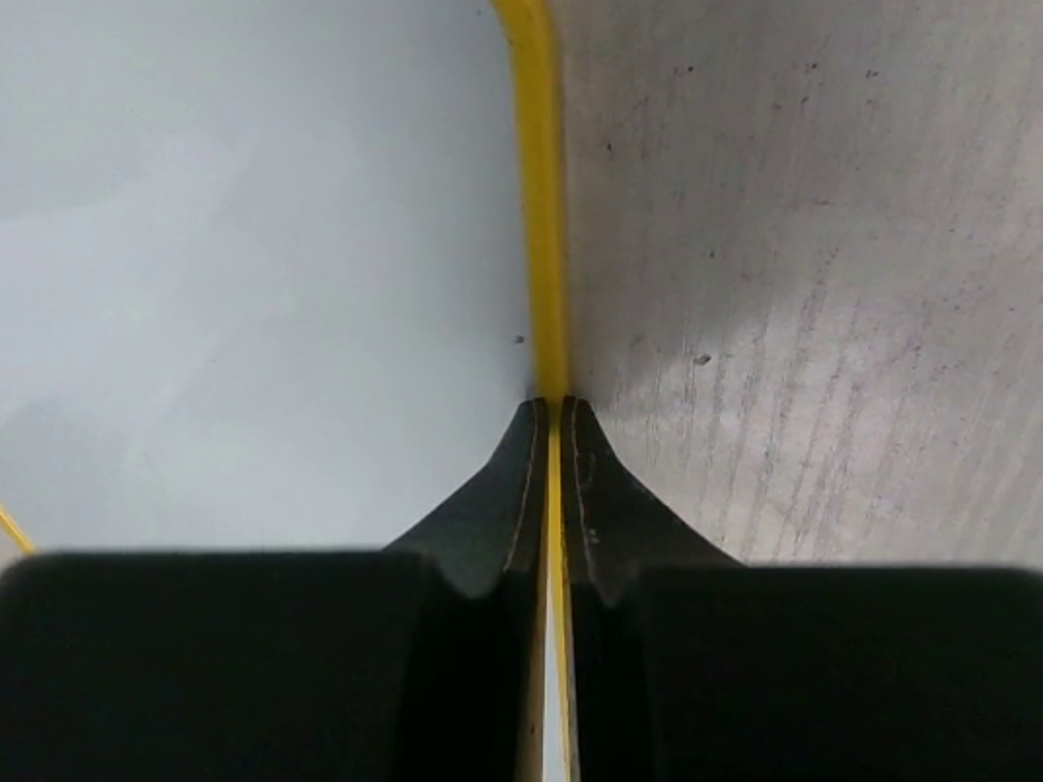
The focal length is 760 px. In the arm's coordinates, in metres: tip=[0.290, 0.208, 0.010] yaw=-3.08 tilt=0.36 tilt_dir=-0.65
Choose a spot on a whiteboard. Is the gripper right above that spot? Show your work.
Whiteboard: at (234, 318)
Going straight down, the gripper lands at: (561, 404)
Offset right in the image ≈ -0.073 m
Offset up in the image ≈ 0.008 m
Image right, in the arm's axes = (cos(yaw), sin(yaw)) = (cos(-3.08), sin(-3.08)) = (-0.998, -0.062)
Image up, in the arm's axes = (-sin(yaw), cos(yaw)) = (0.062, -0.998)
Move = offset right × image right + offset up × image up = -0.073 × (-0.998, -0.062) + 0.008 × (0.062, -0.998) = (0.073, -0.003) m
New position = tip + move = (0.290, 0.208) + (0.073, -0.003) = (0.363, 0.205) m
Length of the move = √(0.073² + (-0.003)²) = 0.073 m
Lined up (within 0.02 m)? 0.073 ≥ 0.02, so no
